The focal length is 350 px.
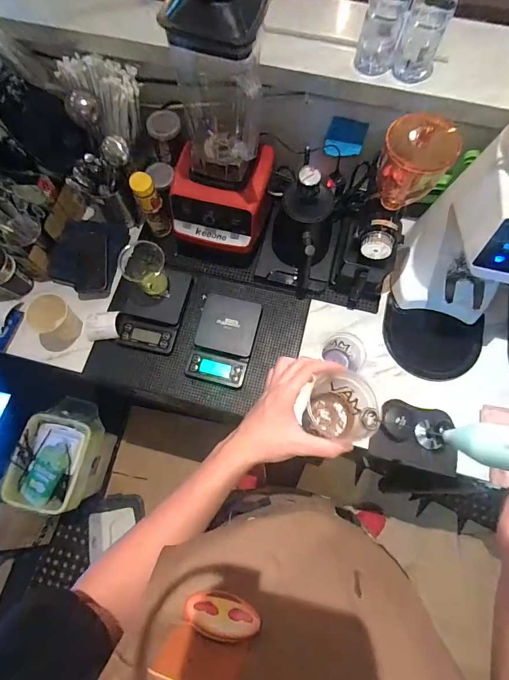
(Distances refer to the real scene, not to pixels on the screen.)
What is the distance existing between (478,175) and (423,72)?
8.07 inches

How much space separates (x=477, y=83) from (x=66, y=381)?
1.313 m

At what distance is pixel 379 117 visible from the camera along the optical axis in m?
0.667

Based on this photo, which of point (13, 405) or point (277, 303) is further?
point (13, 405)

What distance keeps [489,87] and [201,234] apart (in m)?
0.580

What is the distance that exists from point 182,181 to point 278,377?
464 millimetres

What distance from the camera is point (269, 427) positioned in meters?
0.424

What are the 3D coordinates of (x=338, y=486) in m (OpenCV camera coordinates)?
(0.327, 0.570, 1.375)

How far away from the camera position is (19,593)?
49.38 inches

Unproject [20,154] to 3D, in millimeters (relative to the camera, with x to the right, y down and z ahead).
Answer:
(-494, -393, 743)

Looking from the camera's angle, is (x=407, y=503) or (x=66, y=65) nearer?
(x=66, y=65)

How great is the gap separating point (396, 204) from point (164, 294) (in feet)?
1.629

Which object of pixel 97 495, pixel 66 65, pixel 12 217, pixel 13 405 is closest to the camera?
pixel 66 65

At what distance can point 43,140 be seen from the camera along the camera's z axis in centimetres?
76.3

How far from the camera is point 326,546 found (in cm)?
36.1

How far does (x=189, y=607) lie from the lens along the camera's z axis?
9.94 inches

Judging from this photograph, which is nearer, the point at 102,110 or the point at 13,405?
the point at 102,110

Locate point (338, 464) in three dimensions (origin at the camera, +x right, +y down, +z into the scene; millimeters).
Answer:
(330, 491, 1386)

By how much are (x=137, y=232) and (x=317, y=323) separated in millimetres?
490

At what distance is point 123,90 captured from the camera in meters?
0.650

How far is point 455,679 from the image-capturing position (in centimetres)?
25.9

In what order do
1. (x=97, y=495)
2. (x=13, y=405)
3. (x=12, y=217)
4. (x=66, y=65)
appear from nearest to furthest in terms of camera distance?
(x=66, y=65) → (x=12, y=217) → (x=13, y=405) → (x=97, y=495)

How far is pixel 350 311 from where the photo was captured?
800 mm
